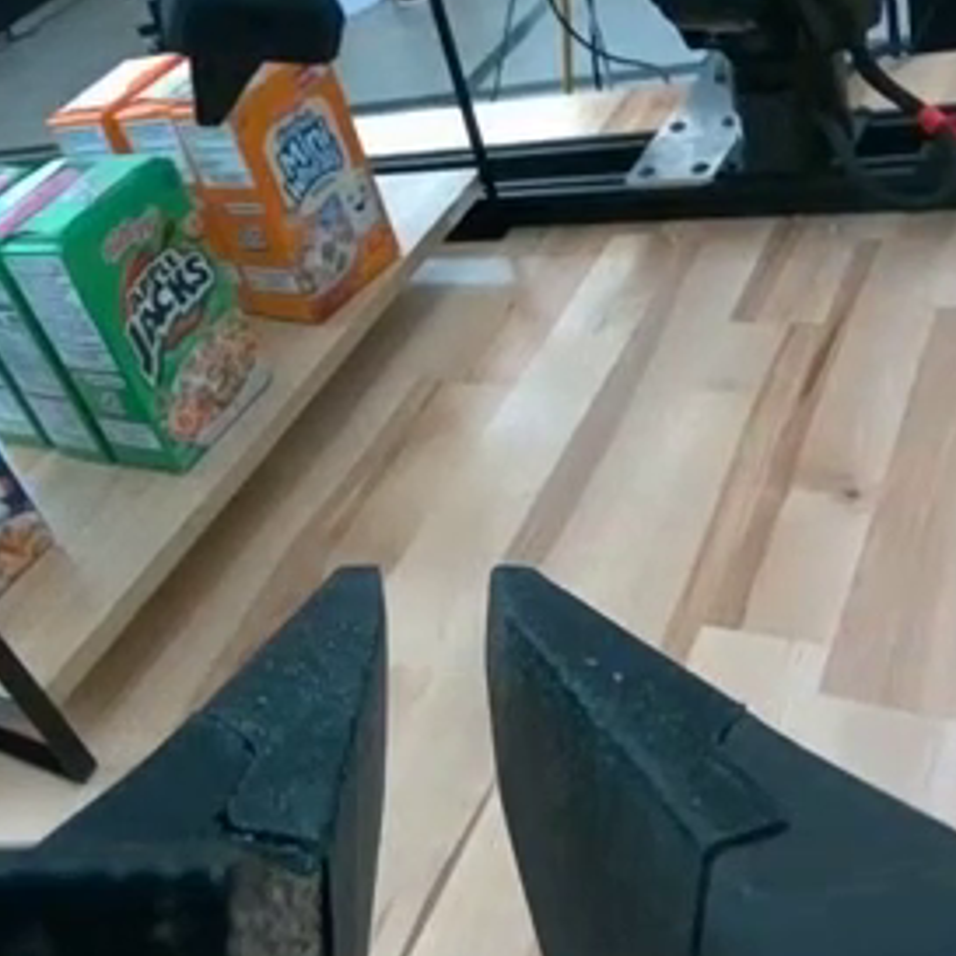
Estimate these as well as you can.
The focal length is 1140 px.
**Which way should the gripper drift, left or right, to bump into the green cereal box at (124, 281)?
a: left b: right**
a

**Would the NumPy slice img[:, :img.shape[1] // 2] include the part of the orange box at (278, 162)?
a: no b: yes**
b

